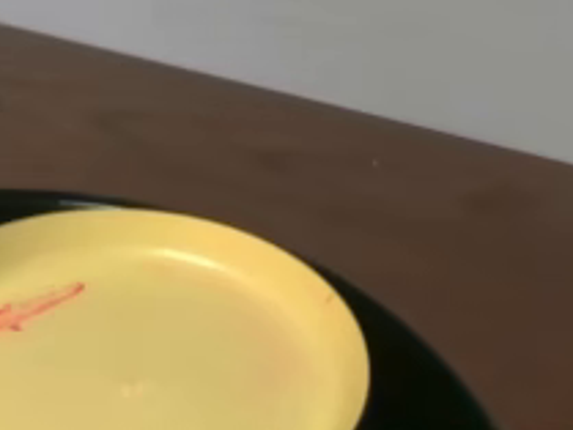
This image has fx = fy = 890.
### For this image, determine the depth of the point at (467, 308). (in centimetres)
43.4 cm

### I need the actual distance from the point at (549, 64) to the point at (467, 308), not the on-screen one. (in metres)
0.215 m

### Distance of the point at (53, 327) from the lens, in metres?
0.371 m

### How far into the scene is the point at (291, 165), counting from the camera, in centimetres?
53.8 cm

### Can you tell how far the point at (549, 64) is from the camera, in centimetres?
56.9 cm

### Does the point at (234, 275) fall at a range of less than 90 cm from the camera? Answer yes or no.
yes

